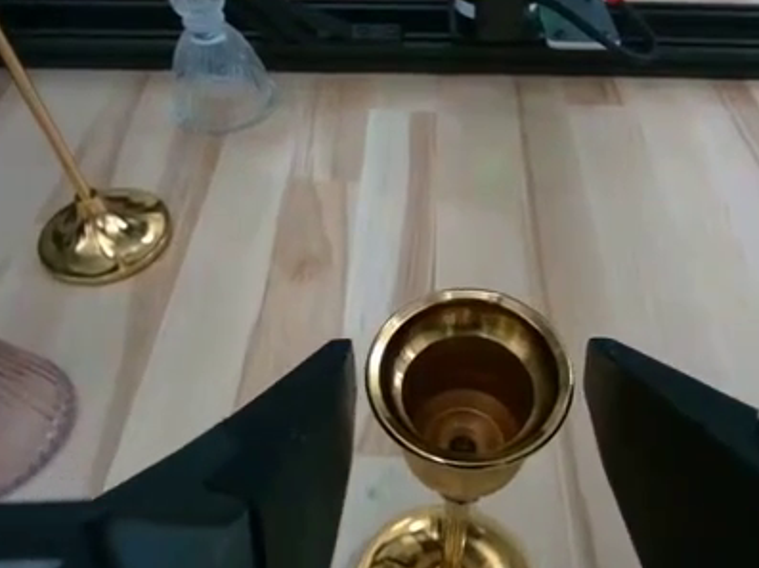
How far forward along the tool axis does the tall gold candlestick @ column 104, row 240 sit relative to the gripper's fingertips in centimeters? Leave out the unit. 20.9
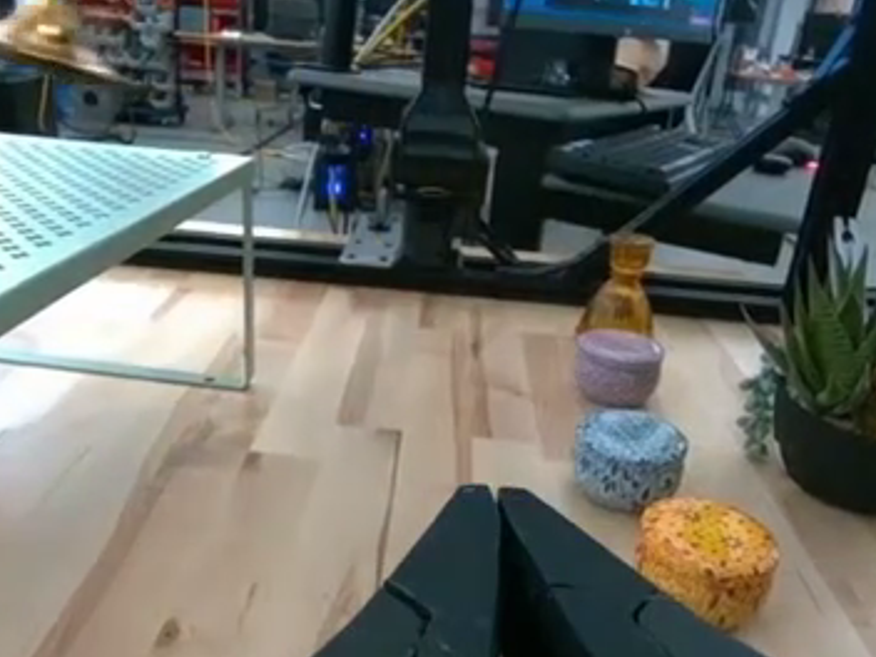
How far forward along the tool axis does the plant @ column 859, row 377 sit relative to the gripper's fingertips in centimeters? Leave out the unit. 31.8
